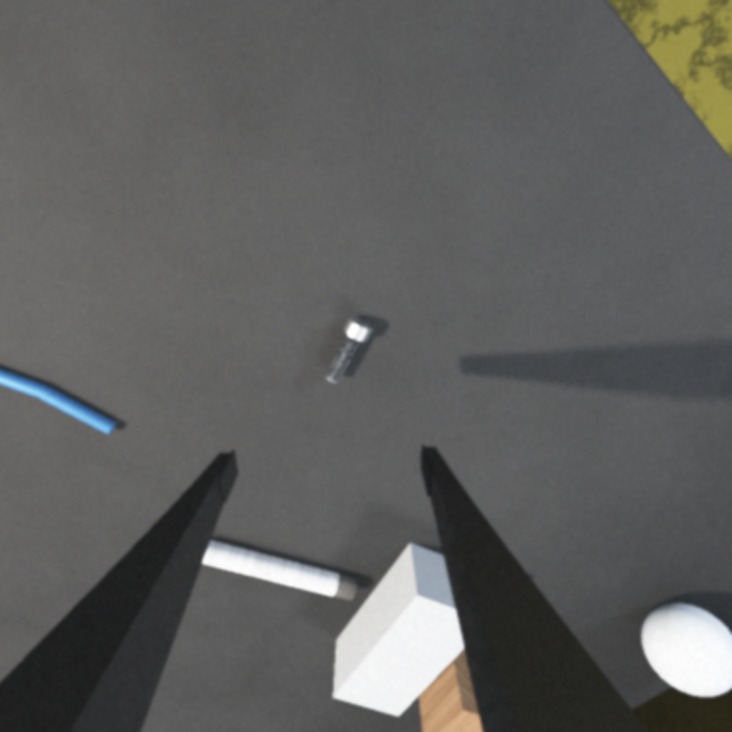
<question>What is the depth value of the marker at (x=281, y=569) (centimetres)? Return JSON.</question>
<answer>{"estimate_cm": 26.5}</answer>
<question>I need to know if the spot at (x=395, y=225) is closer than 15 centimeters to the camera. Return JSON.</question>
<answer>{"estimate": false}</answer>
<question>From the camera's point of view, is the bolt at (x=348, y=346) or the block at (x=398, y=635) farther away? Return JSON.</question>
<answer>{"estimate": "block"}</answer>
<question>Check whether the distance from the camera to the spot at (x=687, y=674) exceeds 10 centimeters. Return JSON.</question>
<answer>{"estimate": true}</answer>
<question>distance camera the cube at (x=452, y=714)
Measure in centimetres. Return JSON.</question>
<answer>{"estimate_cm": 26.8}</answer>
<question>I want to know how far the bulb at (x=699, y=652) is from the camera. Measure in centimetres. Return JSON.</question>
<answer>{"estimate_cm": 25.2}</answer>
